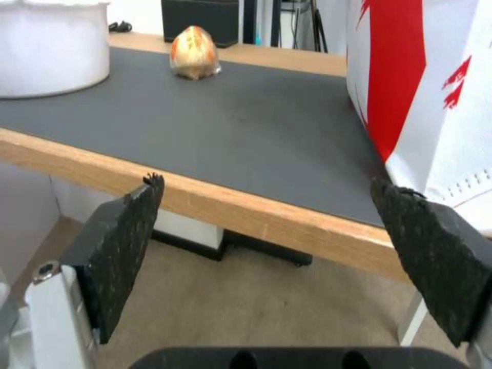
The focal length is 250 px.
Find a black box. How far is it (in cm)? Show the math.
Pixel: (218, 16)
Opposite edges: (163, 23), (238, 23)
Size in pixels = 238 − 163 = 75 px
True size ≈ 22.3 cm
Distance from the camera = focal length × true size ÷ size in pixels = 250 × 22.3 ÷ 75 = 74.3 cm
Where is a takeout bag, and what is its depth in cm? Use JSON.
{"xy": [419, 54], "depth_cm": 17.3}
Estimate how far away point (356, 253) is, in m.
0.211
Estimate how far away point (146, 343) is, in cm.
95.5
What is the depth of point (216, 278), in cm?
114.7
